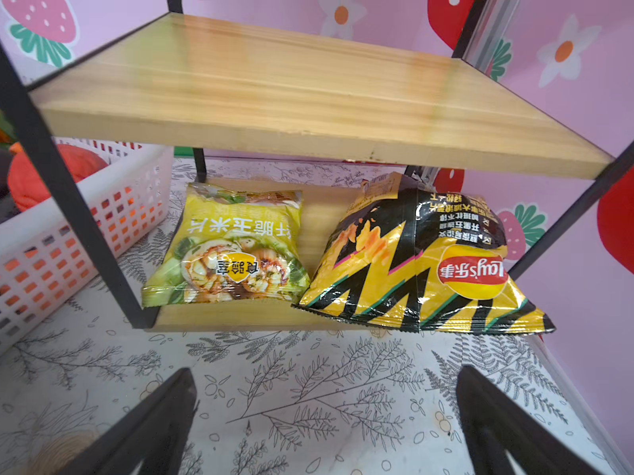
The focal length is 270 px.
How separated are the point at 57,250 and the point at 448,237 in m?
0.284

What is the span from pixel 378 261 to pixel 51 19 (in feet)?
1.467

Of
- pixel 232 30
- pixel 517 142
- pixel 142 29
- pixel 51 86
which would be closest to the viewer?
pixel 51 86

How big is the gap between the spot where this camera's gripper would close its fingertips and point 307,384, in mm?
132

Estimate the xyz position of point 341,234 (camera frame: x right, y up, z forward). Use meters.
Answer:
(0.022, 0.002, 0.234)

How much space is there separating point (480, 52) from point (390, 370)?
1.367 feet

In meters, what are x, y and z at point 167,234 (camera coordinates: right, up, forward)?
(-0.159, 0.003, 0.288)

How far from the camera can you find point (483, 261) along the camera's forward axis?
18.7cm

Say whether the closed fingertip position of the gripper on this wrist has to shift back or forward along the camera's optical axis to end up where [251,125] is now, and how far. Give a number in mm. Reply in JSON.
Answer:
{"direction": "forward", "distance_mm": 19}

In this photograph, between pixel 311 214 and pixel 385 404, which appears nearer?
pixel 385 404

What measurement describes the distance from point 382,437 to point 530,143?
206 millimetres

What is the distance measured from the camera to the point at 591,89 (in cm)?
25.0

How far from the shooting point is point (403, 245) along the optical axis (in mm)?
220

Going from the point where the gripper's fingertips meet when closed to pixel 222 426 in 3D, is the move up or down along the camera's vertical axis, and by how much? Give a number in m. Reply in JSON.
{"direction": "down", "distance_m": 0.074}

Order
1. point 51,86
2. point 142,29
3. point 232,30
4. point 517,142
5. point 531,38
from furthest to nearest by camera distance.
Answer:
1. point 531,38
2. point 232,30
3. point 142,29
4. point 517,142
5. point 51,86

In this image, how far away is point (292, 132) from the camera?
0.116 meters

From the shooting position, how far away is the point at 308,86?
154 millimetres

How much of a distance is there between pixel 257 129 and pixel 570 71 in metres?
0.352

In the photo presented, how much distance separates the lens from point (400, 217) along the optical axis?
0.737 feet

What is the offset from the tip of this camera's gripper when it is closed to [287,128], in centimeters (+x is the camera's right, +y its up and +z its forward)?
(-1.5, 9.3, 2.1)

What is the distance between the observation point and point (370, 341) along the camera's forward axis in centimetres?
24.3

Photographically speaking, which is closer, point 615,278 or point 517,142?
point 517,142

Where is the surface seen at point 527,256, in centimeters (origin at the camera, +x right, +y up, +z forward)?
(15.4, -1.3, 18.9)

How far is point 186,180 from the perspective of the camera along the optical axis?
35.4cm

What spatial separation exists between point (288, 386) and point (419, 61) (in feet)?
0.949

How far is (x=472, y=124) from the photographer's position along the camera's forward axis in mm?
151

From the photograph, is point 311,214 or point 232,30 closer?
point 232,30
